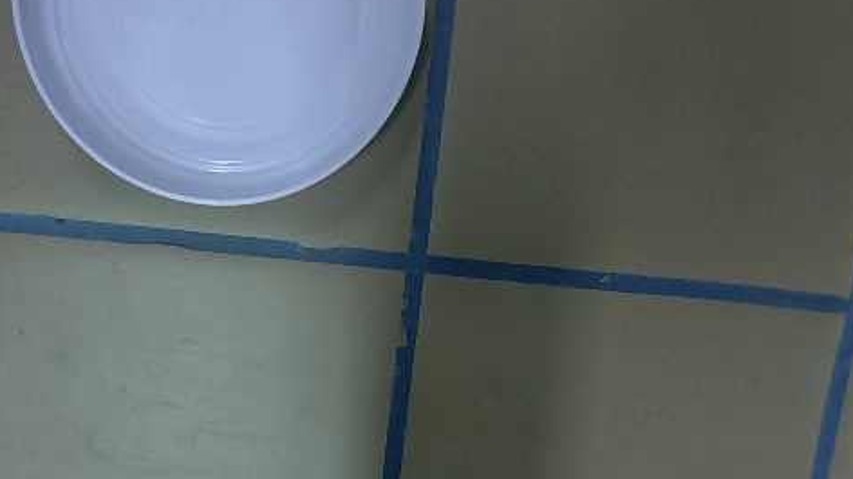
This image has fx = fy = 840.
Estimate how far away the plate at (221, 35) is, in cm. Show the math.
Real size ≈ 19.5 cm
Opposite edges: (20, 45), (418, 45)
Size in the image = 418 - 20 = 398 px
Distance from the camera = focal length × real size / size in the image = 840 × 19.5 / 398 = 41.2 cm
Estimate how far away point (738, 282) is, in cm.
45.5
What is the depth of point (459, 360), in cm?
46.1
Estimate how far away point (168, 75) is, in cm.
43.1
